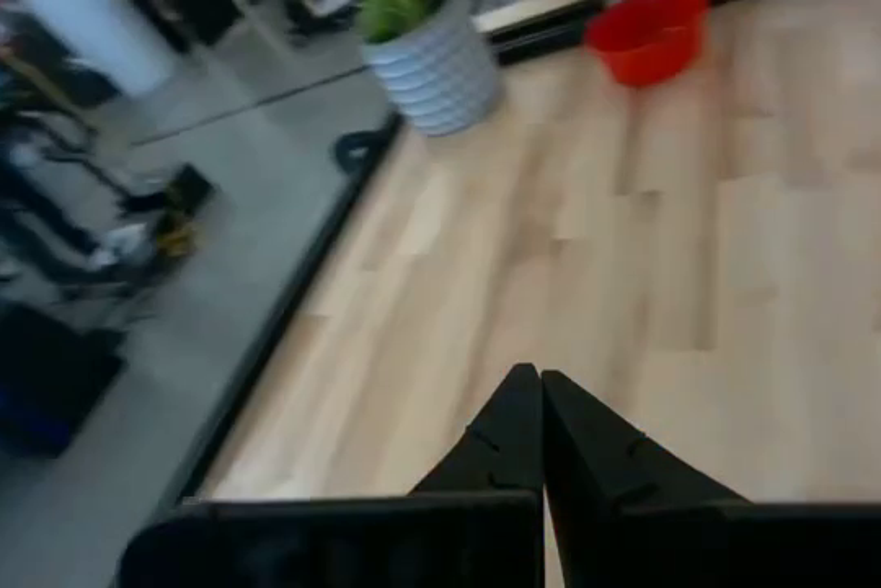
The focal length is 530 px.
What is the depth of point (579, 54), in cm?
62.9
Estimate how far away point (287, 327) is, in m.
0.540
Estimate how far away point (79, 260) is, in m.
3.000
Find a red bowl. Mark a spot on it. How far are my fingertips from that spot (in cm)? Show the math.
Where the fingertips would meet: at (546, 391), depth ~ 11.0 cm
Red bowl: at (640, 62), depth ~ 51.7 cm
Ahead = object depth - fingertip depth = 51.7 - 11.0 = 40.7 cm
Right of the fingertips ~ 13.1 cm
Down from the fingertips ~ -25.1 cm
Straight-line distance = sqrt(ahead**2 + right**2 + down**2) = sqrt(40.7**2 + 13.1**2 + (-25.1)**2) = 49.6 cm
